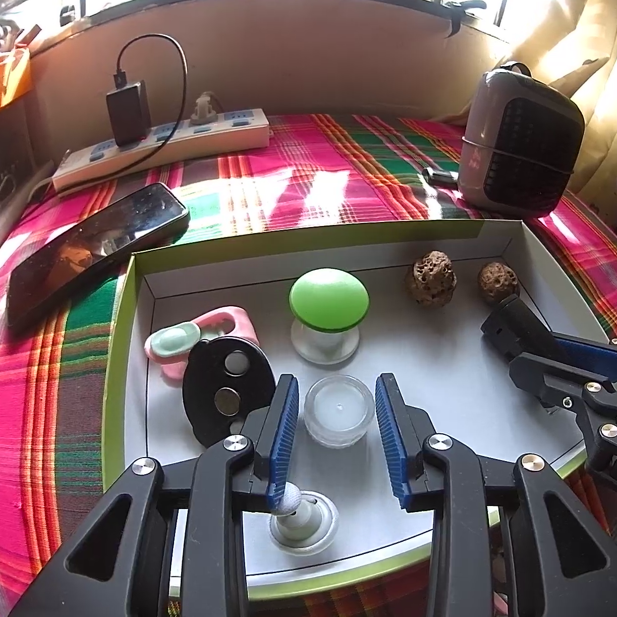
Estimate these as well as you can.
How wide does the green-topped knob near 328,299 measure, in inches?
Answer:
1.3 inches
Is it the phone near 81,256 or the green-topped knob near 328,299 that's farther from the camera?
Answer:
The phone
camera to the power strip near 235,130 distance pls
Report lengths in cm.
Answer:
26.7 centimeters
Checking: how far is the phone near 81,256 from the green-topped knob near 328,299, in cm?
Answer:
17.6 centimeters
